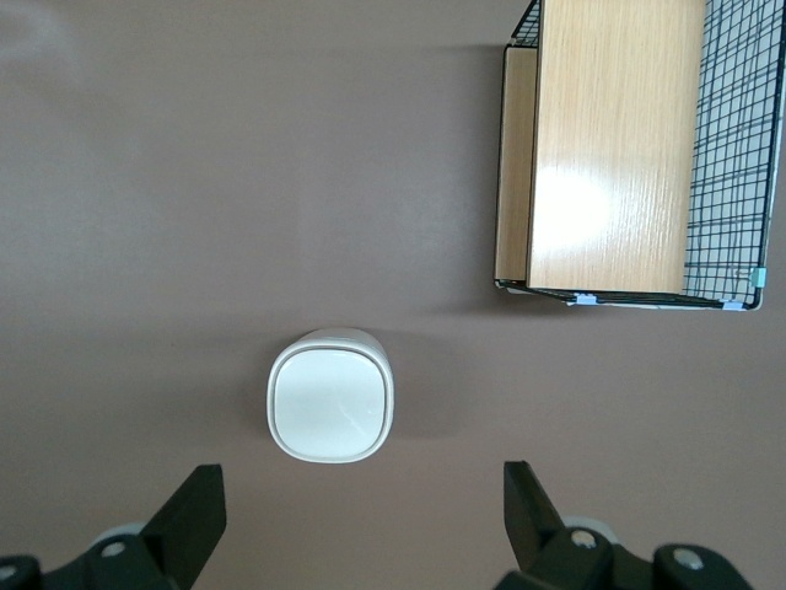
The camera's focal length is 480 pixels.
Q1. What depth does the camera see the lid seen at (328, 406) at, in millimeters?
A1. It's 495 millimeters away.

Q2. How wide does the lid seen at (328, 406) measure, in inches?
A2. The lid seen at (328, 406): about 5.0 inches.

